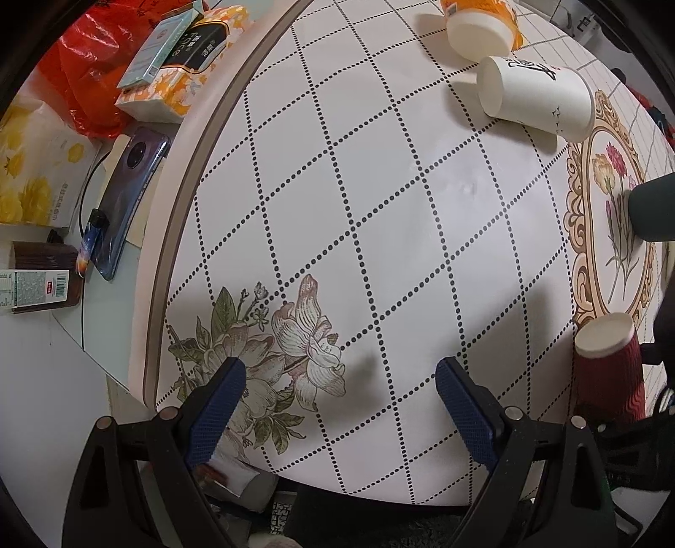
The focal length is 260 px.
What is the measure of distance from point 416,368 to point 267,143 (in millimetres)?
193

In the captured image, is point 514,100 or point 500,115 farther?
point 500,115

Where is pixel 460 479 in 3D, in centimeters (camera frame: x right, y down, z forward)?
(10.7, 17.2, 16.2)

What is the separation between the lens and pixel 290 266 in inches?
6.65

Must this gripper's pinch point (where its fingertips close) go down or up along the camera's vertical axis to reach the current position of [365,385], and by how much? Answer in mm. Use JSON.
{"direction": "down", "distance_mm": 33}

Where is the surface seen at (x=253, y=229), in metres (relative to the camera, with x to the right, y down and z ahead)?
(-0.060, -0.039, 0.170)

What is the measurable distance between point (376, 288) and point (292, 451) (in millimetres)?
144

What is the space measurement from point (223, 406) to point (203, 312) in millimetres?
113

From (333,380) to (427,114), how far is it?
20.5 cm

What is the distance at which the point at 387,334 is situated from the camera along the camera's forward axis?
164 millimetres

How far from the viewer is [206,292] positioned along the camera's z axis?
0.577ft

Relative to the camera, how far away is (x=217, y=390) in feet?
0.266

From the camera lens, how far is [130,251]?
0.607ft

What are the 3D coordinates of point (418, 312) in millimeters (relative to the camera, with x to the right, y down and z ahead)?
(51, 18, 162)

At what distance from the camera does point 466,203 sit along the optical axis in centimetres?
15.5

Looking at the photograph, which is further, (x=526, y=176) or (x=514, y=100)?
(x=526, y=176)

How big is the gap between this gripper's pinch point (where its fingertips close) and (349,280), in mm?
52

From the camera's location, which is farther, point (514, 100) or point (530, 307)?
point (530, 307)

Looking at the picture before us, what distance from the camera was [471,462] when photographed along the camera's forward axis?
0.528 ft

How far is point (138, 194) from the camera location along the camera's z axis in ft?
0.572

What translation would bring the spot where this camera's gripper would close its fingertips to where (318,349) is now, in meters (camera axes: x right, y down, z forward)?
(-0.014, 0.007, 0.037)

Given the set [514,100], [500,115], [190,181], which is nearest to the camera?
[514,100]

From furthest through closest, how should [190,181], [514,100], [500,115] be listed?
1. [190,181]
2. [500,115]
3. [514,100]

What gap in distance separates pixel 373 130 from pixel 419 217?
0.071 m

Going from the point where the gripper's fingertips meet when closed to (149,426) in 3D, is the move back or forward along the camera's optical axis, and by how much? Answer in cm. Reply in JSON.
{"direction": "back", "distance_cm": 7.5}

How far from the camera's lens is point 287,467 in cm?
17.4

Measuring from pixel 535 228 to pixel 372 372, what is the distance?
16.2 centimetres
